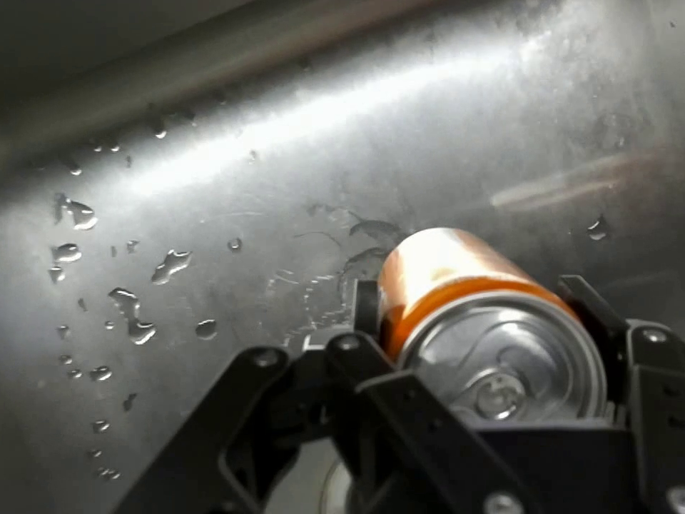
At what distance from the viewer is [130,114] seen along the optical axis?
25.8 centimetres

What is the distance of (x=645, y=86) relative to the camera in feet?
0.745

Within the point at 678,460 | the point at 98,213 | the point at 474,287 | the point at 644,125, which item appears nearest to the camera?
the point at 678,460

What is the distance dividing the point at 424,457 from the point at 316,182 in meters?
0.187

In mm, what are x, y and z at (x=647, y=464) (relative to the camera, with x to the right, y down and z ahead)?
(45, 31, 76)

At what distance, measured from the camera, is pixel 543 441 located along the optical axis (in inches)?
3.64

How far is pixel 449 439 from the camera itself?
0.085 meters

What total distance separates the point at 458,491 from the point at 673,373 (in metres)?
0.058

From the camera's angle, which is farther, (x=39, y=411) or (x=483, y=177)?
(x=39, y=411)

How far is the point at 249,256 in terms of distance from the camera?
261 mm

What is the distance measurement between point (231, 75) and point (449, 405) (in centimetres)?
19.0

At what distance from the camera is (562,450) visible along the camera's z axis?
9.0 centimetres

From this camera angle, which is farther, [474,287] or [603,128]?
[603,128]

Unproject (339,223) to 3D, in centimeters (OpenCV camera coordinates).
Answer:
(-0.1, -1.7, 25.5)

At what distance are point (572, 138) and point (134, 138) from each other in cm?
20.8

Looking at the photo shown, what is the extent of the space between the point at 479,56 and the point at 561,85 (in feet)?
0.129

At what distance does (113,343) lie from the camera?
273mm

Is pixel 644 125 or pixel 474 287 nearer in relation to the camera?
pixel 474 287

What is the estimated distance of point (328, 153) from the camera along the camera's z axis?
25.2 cm

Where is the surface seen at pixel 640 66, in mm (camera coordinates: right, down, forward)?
(133, -85, 226)

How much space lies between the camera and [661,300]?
23.4 centimetres

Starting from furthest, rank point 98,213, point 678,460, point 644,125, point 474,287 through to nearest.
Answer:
1. point 98,213
2. point 644,125
3. point 474,287
4. point 678,460

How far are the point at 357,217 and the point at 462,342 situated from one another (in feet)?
0.443
